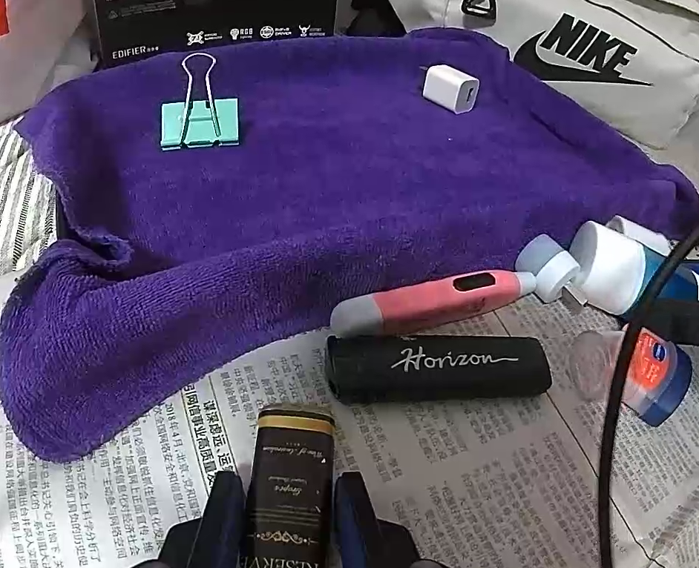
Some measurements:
the surface at x=73, y=239 depth value = 13.3 centimeters
the surface at x=352, y=42 depth value = 30.2 centimeters
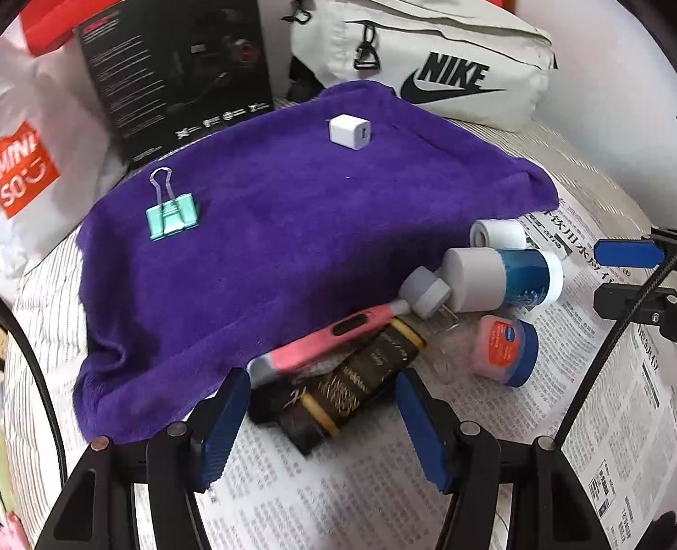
the surface at x=119, y=152 depth value = 25.4 centimeters
the surface at x=149, y=135 depth value = 26.2 centimeters
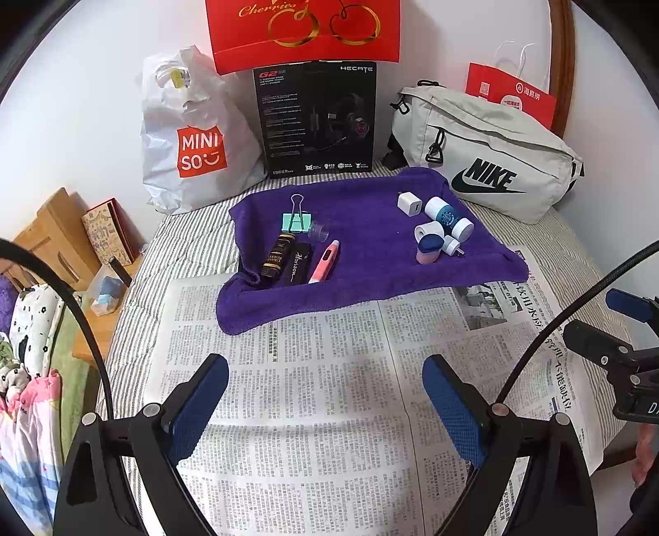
the surface at x=185, y=290 depth value = 29.8 centimeters
the surface at x=358, y=304 depth value = 28.0 centimeters
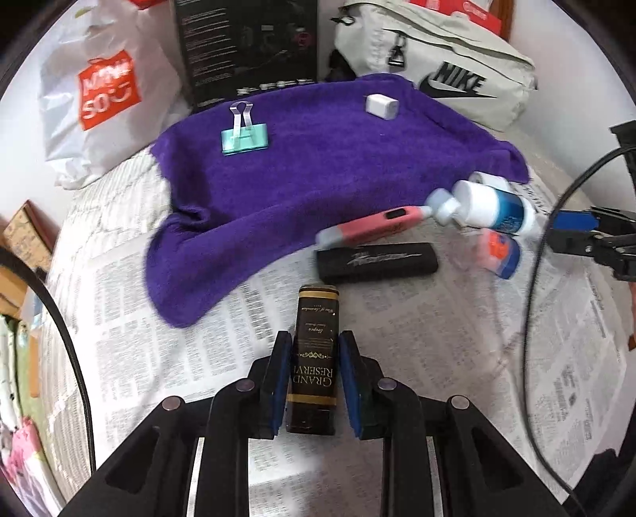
the surface at x=443, y=341 depth value = 12.4 centimeters
the surface at x=337, y=473 depth value = 8.9 centimeters
